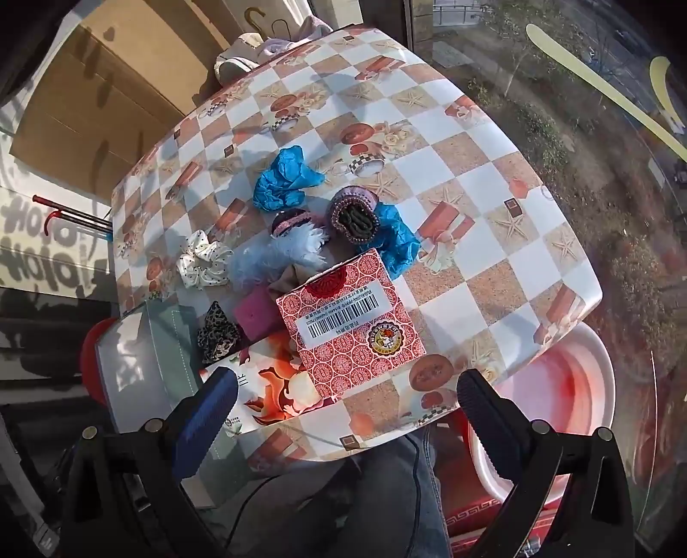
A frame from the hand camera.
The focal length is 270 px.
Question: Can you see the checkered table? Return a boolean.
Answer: true

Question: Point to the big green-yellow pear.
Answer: not visible

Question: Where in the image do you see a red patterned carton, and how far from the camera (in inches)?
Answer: column 350, row 330, 6.7 inches

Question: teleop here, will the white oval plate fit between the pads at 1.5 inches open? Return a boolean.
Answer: not found

